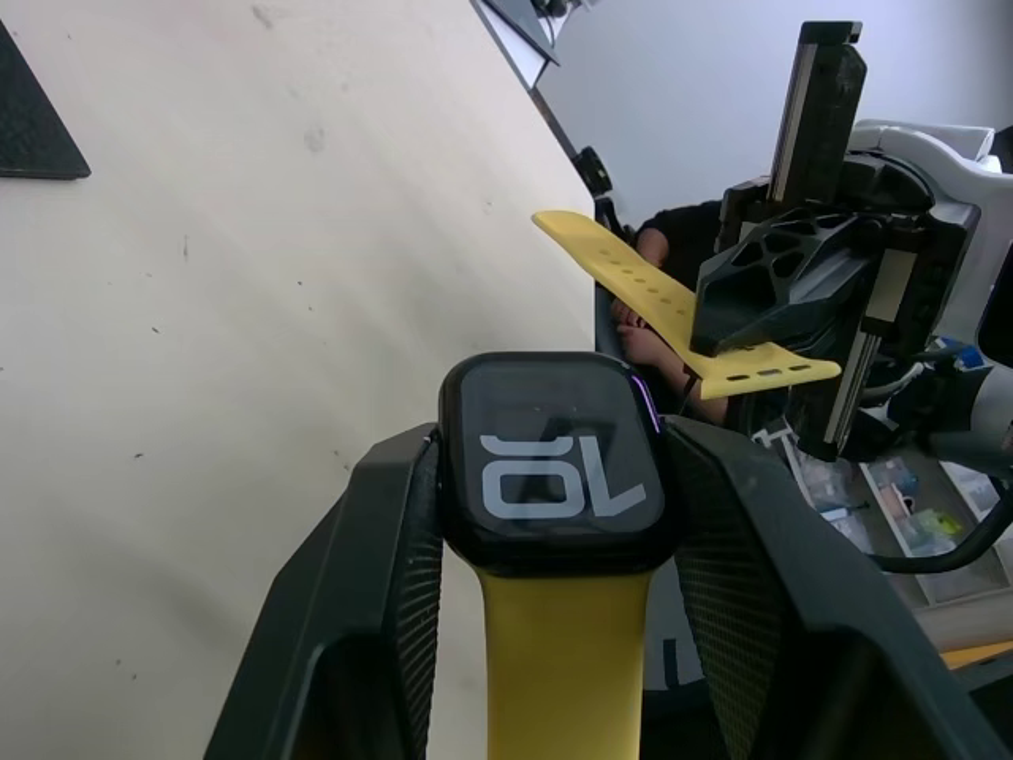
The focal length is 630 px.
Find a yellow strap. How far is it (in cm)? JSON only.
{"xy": [564, 637], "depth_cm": 8.5}
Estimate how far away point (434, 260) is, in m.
0.266
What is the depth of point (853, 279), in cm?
14.8
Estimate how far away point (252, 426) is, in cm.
14.9
